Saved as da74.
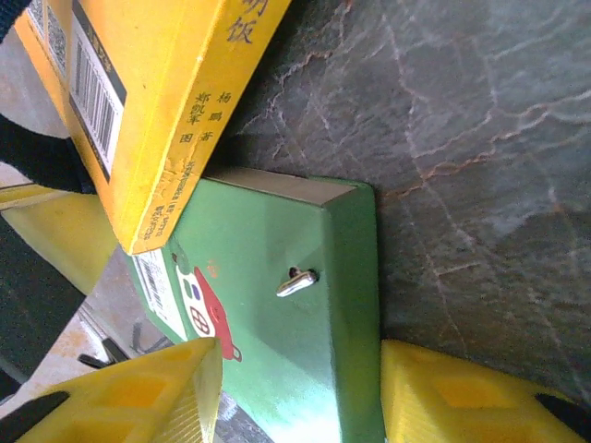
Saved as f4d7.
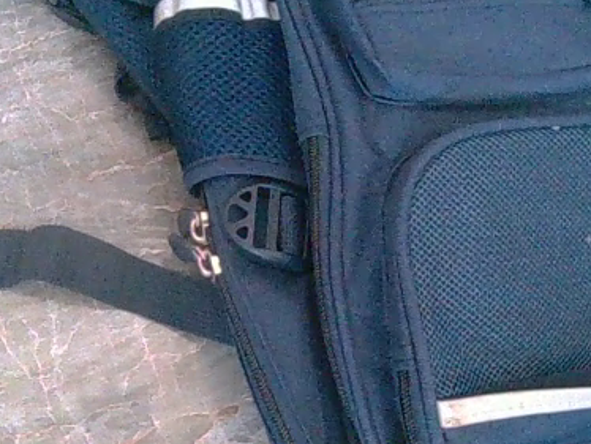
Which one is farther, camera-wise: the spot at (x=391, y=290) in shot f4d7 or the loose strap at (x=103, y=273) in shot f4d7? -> The loose strap at (x=103, y=273) in shot f4d7
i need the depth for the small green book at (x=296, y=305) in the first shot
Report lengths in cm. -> 8.1 centimetres
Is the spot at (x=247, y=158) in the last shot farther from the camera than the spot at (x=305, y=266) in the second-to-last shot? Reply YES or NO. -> YES
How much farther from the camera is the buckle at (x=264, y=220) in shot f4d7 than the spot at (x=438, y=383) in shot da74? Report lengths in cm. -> 16.4 centimetres
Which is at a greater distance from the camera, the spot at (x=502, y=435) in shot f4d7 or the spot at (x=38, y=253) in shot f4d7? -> The spot at (x=38, y=253) in shot f4d7
